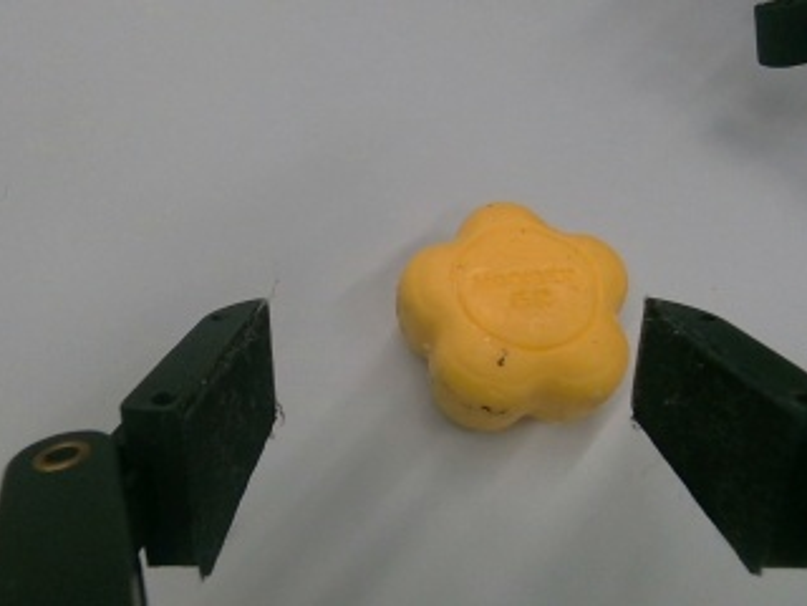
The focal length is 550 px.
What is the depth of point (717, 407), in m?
0.078
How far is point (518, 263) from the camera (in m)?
0.148
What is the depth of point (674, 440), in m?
0.088
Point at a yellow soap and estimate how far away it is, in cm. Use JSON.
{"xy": [513, 291], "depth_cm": 14.3}
